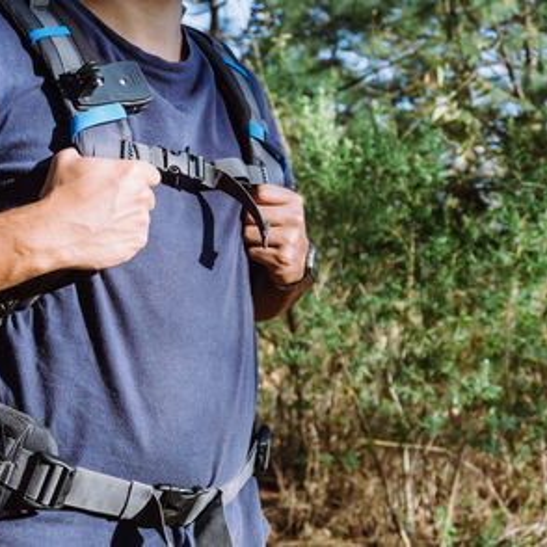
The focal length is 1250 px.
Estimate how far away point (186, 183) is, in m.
1.087
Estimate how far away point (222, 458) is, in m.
1.088
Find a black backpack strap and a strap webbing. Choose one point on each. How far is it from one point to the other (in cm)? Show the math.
Black backpack strap: pixel (242, 106), depth ~ 118.9 cm
Strap webbing: pixel (205, 173), depth ~ 108.1 cm
Difference in the image plane ~ 8.1 cm
Depth difference = 118.9 - 108.1 = 10.8 cm
Total distance = sqrt(difference in the image plane**2 + depth difference**2) = sqrt(8.1**2 + 10.8**2) = 13.5 cm
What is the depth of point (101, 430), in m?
1.013
